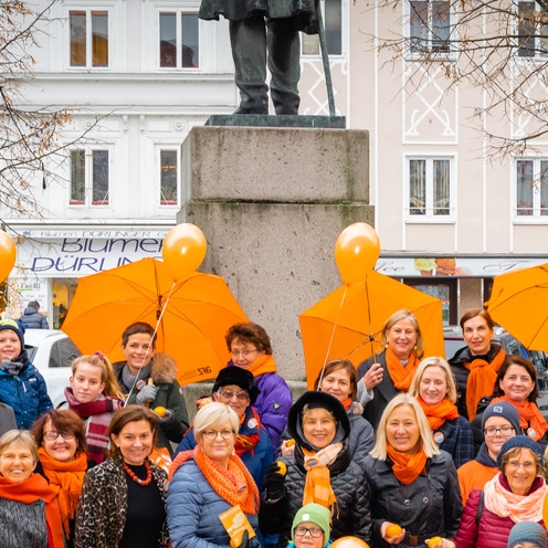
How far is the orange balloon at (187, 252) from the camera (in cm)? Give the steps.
Endpoints: (183, 223), (182, 280)
Actual size ≈ 33.2 cm
Size in the image = √((183 - 182)² + (280 - 223)²) = 57 px
Focal length ≈ 1320 px
Distance = focal length × actual size / size in the image = 1320 × 33.2 / 57 = 768.8 cm
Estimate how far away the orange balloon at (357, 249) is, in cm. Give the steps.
Endpoints: (355, 222), (355, 283)
Actual size ≈ 35.1 cm
Size in the image = 283 - 222 = 61 px
Distance = focal length × actual size / size in the image = 1320 × 35.1 / 61 = 759.5 cm
